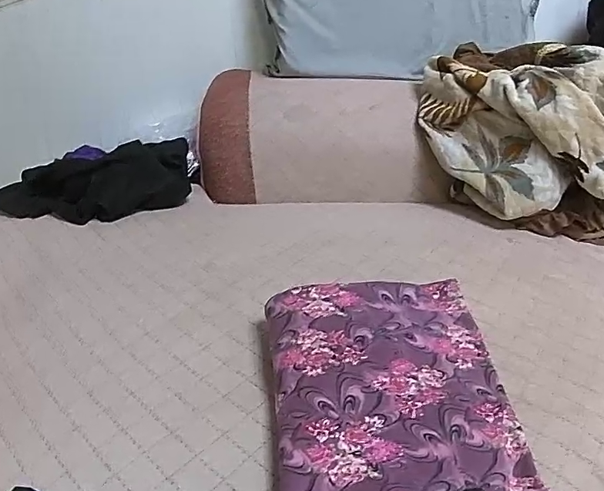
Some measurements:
Tell me how far into the scene the spot at pixel (21, 352) sits, measured from the camera. I need it in m. Leave out the unit. -> 0.485
Estimate the distance that separates the spot at pixel (300, 437) and the spot at pixel (588, 352). I need it in m. Leave out the unit. -> 0.383
In this picture, how far from the camera is the spot at pixel (393, 5), in m? Leave out the unit. -> 0.887
Verify: the spot at pixel (588, 352) has smaller depth from the camera than the spot at pixel (505, 92). -> Yes
What distance separates the spot at pixel (300, 437) from the camera, in m? Leave out the unit. -> 0.348
